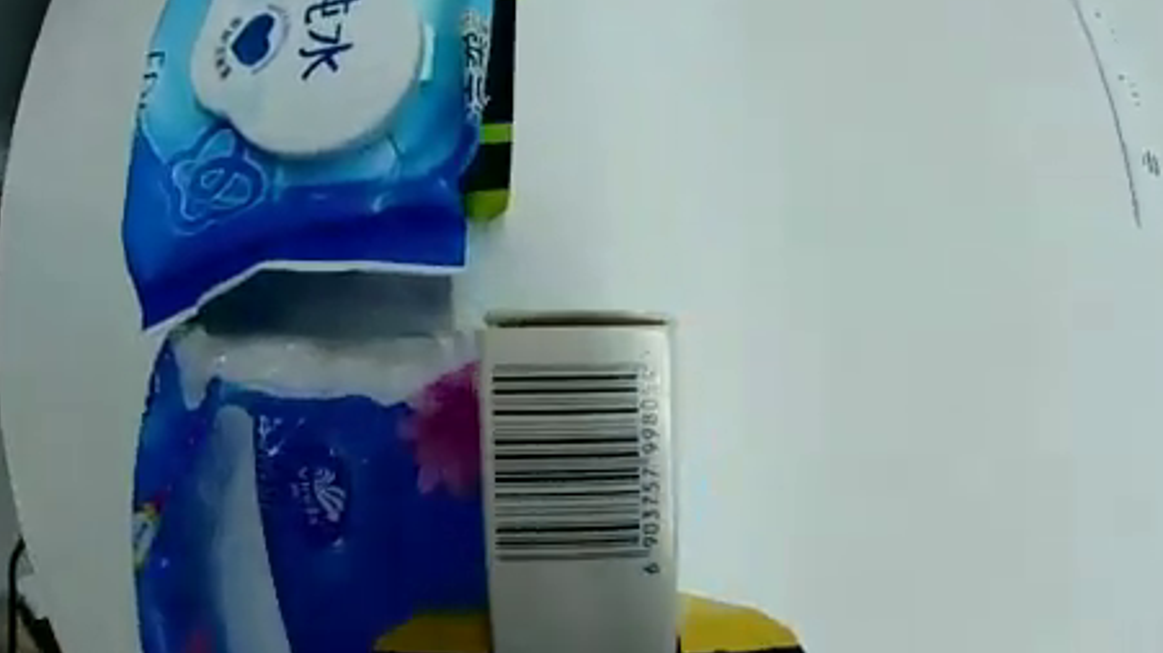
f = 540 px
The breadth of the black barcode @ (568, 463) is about 0.021 m.
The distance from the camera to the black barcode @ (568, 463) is 0.073 m.
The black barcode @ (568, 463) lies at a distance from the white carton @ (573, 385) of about 0.011 m.
